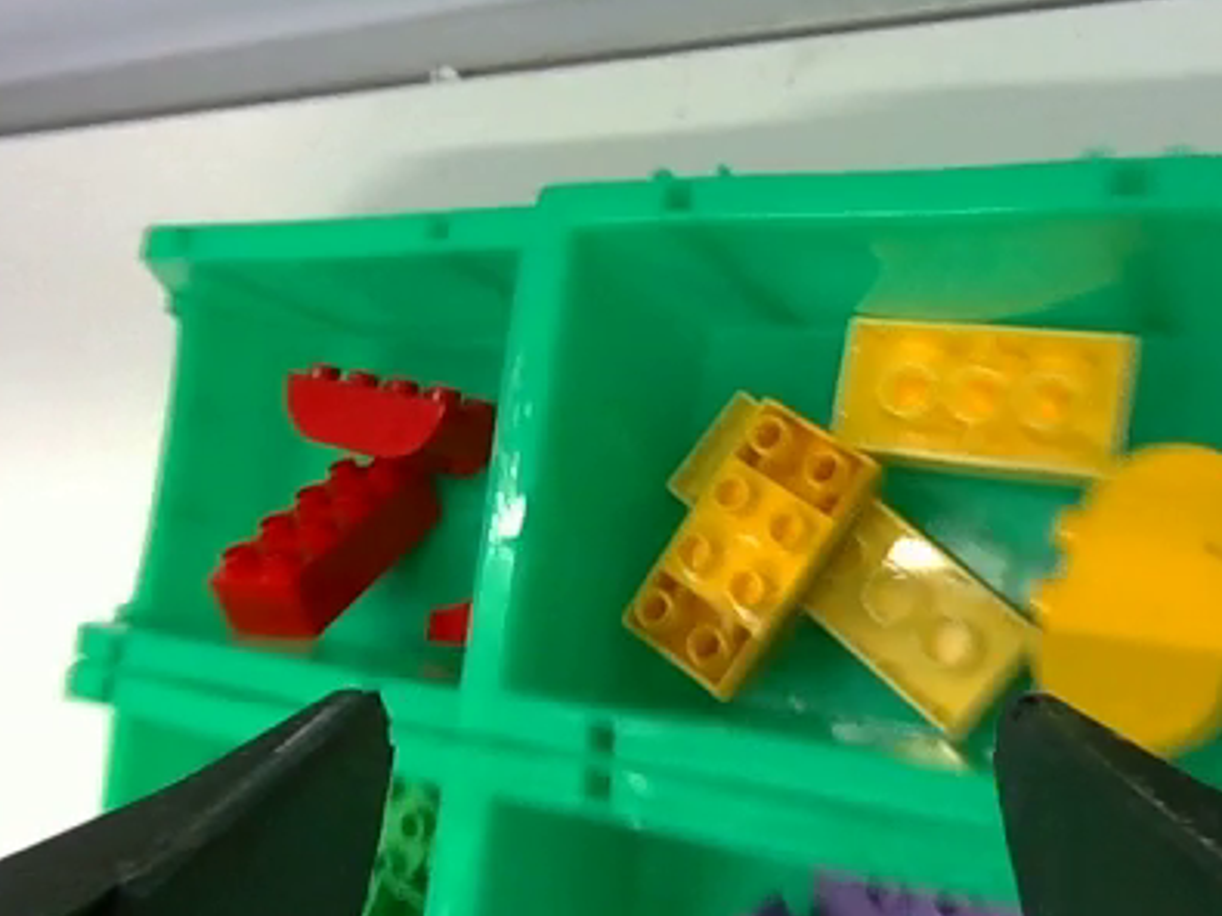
In the real world, how wide is the yellow studded plastic brick near [1016, 400], in millimeters?
Around 33 mm.
From this vantage point, how far off is the yellow studded plastic brick near [1016, 400], in millimeters?
Around 271 mm.
please estimate depth for the bright green plastic four-compartment tray
Measure in millimeters.
Around 240 mm.
